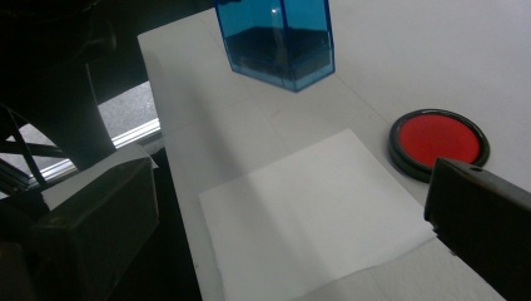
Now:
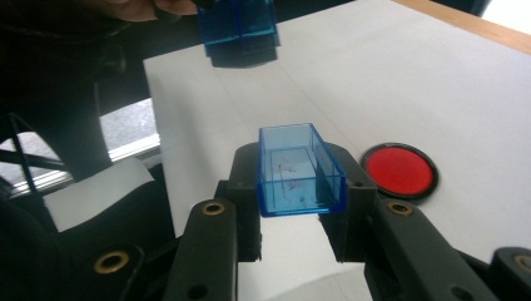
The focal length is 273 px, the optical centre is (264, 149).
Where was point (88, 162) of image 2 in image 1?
[88, 150]
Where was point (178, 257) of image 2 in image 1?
on the gripper
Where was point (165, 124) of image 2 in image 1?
[166, 106]
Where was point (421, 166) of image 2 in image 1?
[465, 133]
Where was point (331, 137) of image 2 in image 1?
[353, 108]
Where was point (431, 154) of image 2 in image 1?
[474, 120]
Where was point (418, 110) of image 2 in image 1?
[454, 70]
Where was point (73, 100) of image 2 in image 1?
[64, 85]
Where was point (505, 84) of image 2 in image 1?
out of view
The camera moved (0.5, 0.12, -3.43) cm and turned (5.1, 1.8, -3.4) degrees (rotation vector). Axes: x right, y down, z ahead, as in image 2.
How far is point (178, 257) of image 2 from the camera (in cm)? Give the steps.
Match in image 1: it moves with the camera, so can't triangulate
Depth by eye ≈ 5.5 cm
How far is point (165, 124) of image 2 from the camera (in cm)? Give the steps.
Match in image 1: (166, 106)
Lens distortion: small
Corrected for the turn = (166, 106) rotated by (-5.1, -1.8, 3.4) degrees = (159, 124)
Shift in x = 159 − 165 = -6 px, too small to triangulate
Depth by eye ≈ 35.4 cm
